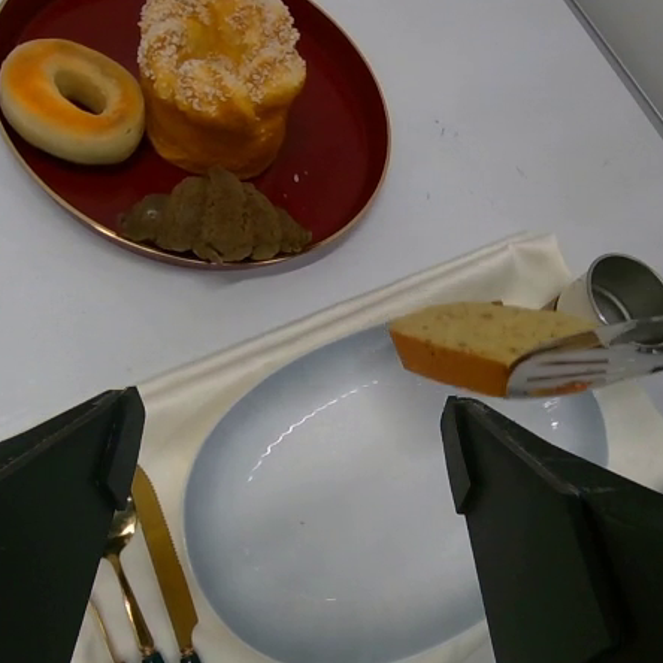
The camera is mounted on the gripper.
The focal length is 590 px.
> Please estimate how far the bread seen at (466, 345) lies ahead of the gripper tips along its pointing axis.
4.2 inches.
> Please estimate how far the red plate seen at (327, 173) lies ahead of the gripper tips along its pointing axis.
12.8 inches.
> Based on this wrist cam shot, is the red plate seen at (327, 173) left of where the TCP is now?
No.
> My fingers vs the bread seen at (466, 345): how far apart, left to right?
Right 3.3 inches.
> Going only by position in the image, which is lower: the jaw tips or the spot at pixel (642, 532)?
The spot at pixel (642, 532).
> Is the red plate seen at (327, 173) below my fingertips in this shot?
No.
